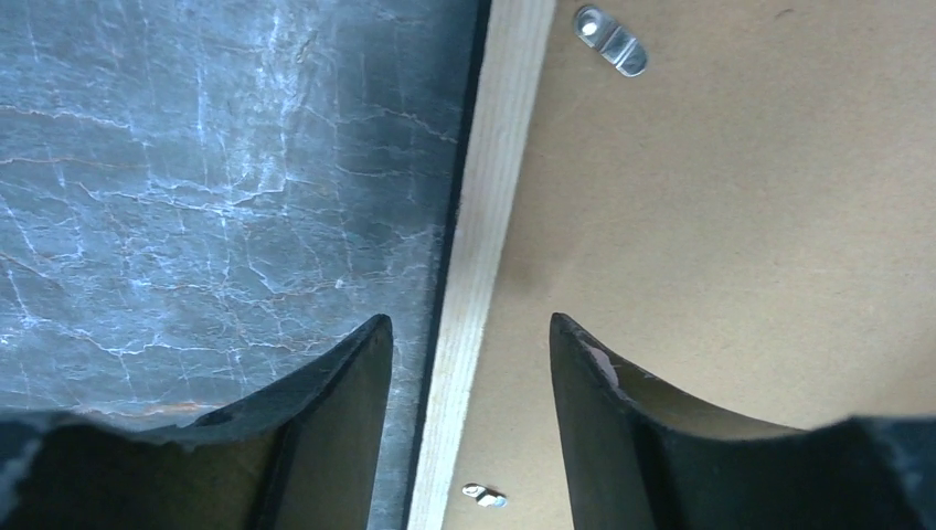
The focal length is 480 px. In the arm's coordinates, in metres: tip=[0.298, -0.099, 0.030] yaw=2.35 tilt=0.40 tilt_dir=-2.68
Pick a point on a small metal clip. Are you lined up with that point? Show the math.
Small metal clip: pixel (599, 30)
Where the gripper would land: (463, 299)
Error right in the picture ≈ 0.038 m
Error up in the picture ≈ 0.083 m
Picture right, in the arm's axes = (cos(yaw), sin(yaw)) = (cos(2.35), sin(2.35)) = (-0.703, 0.711)
Picture up, in the arm's axes = (-sin(yaw), cos(yaw)) = (-0.711, -0.703)
Move = error right × picture right + error up × picture up = 0.038 × (-0.703, 0.711) + 0.083 × (-0.711, -0.703) = (-0.086, -0.031) m
Target = tip + move = (0.298, -0.099) + (-0.086, -0.031) = (0.212, -0.130) m
Length of the move = √((-0.086)² + (-0.031)²) = 0.091 m
Lined up (within 0.02 m)? 0.091 ≥ 0.02, so no
